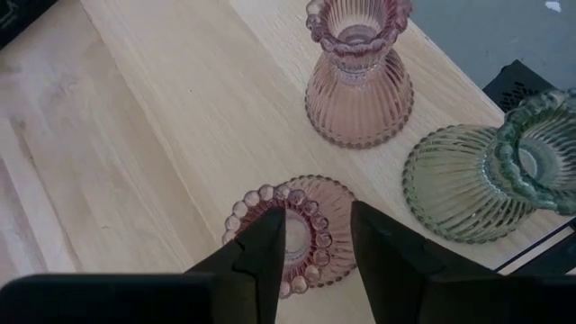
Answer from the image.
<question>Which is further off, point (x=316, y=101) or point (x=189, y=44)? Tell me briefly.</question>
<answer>Point (x=189, y=44) is further away.</answer>
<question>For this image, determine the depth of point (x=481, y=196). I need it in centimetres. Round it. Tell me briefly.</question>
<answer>Somewhere near 13 cm.</answer>
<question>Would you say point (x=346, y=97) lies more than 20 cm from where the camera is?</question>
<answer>No.</answer>
